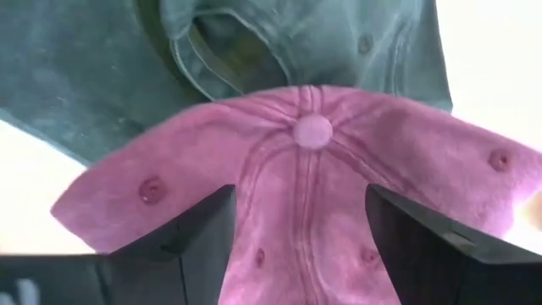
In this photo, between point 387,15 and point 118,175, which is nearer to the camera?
point 118,175

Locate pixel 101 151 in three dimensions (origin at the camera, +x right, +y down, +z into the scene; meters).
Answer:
(-0.090, -0.001, 0.146)

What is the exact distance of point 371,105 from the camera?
0.115 m

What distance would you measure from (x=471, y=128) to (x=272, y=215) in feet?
0.284

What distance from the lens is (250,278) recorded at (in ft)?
0.371

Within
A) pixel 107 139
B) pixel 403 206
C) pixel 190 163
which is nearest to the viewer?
pixel 403 206

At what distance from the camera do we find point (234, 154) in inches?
4.52

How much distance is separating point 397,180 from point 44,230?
19.3cm

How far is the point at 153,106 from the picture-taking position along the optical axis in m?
0.140

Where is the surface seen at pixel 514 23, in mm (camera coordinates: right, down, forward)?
(156, -83, 175)

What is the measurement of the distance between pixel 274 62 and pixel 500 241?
0.113 metres

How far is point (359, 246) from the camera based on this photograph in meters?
0.111

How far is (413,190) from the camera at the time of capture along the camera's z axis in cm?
10.9

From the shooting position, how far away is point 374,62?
15.0 cm

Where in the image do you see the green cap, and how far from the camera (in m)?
(279, 42), 0.136 m

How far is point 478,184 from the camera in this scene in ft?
0.346

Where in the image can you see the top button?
[313,130]

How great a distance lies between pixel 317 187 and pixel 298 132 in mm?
24

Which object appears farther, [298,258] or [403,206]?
[298,258]
